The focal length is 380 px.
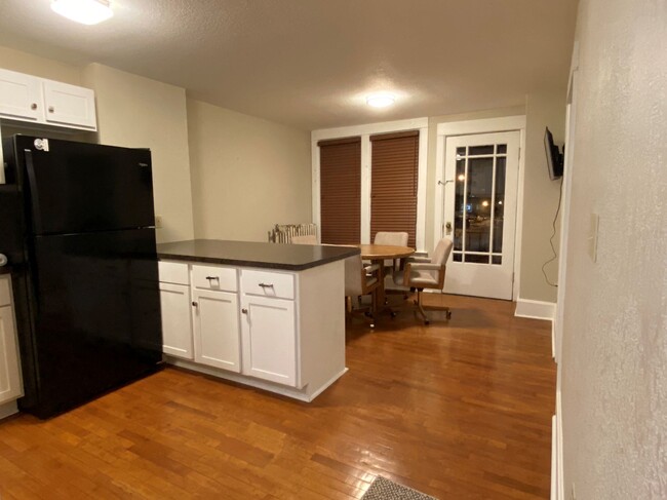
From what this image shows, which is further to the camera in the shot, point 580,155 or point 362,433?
point 362,433

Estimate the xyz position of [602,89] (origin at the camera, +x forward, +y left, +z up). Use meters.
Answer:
(0.93, -0.67, 0.40)

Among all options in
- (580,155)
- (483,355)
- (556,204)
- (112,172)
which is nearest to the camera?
(580,155)

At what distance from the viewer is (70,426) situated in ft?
7.08

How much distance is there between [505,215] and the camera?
4727 millimetres

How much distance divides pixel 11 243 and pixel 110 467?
135cm

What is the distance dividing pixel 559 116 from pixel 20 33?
4.46m

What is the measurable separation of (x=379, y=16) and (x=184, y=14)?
1.16 metres

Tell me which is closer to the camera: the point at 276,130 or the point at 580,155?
the point at 580,155

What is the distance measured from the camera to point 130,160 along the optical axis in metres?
2.62

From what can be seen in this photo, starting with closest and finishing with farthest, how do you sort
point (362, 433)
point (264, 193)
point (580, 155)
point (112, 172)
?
point (580, 155) < point (362, 433) < point (112, 172) < point (264, 193)

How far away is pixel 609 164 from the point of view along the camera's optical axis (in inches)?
31.9

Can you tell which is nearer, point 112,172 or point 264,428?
point 264,428

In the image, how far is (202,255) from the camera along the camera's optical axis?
266cm

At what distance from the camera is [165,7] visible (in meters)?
2.15

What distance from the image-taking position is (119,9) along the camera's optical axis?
218 cm

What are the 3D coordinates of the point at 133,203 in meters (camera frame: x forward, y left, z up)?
(2.66, 1.41, 0.33)

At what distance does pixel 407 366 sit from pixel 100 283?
7.39 feet

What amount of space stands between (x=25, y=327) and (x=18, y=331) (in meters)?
0.07

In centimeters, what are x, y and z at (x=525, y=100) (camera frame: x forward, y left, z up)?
(411, -210, 163)

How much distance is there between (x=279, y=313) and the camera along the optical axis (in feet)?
7.70

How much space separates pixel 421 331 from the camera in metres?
3.69

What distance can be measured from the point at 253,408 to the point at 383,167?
390cm
